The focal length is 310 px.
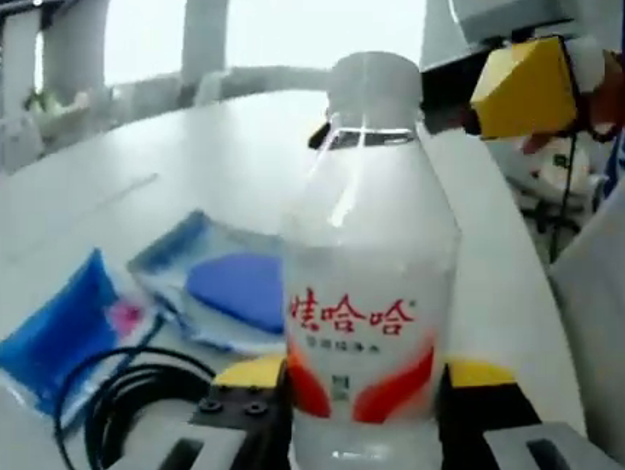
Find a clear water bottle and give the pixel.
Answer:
(366, 322)

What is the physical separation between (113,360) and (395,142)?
21.2cm

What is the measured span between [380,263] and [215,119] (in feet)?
3.218

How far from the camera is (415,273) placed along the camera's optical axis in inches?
2.96

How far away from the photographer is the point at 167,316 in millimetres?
201

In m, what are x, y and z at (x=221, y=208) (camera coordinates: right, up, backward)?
(-0.113, 0.032, -0.366)

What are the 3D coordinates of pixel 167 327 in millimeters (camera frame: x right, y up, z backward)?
(-106, -65, -197)

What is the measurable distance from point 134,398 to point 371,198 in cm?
17.3

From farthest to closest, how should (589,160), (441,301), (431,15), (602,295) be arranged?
(431,15), (589,160), (602,295), (441,301)

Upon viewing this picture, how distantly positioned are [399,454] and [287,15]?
2.742m

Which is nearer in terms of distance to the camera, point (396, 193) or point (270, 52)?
point (396, 193)

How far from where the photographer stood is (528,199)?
4.754ft

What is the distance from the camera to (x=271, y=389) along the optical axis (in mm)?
88

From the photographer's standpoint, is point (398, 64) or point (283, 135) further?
point (283, 135)

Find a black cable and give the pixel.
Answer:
(125, 395)

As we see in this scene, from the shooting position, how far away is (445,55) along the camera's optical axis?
174.8 cm

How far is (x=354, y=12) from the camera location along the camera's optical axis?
1867 mm

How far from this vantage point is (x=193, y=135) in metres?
0.715

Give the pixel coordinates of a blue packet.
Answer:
(61,337)

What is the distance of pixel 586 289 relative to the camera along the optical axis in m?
0.190
